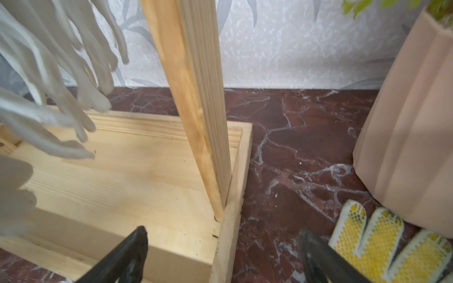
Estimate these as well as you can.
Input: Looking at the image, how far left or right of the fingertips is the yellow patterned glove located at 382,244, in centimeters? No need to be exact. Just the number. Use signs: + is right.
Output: 19
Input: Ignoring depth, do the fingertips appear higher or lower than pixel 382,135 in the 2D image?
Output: lower
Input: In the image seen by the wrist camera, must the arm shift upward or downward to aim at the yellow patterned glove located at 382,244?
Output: down
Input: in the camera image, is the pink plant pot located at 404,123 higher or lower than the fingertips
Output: higher
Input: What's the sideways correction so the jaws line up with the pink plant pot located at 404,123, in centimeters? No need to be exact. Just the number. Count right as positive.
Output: 18
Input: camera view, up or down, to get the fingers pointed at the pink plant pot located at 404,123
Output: up
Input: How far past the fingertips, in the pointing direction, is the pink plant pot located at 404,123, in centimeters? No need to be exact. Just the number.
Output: 9
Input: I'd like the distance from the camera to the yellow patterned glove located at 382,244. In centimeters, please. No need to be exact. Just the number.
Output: 19
